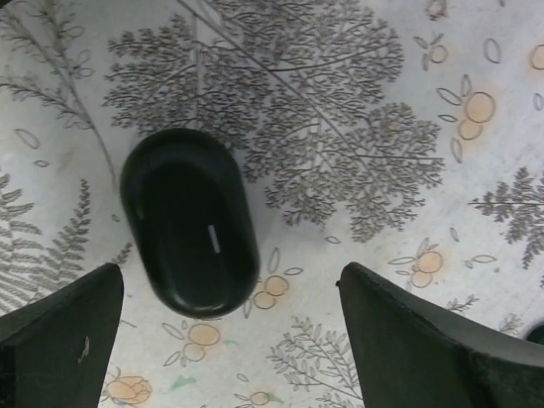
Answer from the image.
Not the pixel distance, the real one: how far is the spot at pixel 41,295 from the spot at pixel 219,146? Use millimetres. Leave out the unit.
94
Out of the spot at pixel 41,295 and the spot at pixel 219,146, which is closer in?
spot at pixel 219,146
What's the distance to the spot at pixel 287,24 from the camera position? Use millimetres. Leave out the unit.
136
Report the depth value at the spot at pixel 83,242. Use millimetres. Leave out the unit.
152
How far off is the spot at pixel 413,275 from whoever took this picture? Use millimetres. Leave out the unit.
175
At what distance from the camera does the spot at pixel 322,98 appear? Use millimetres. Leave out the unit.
146
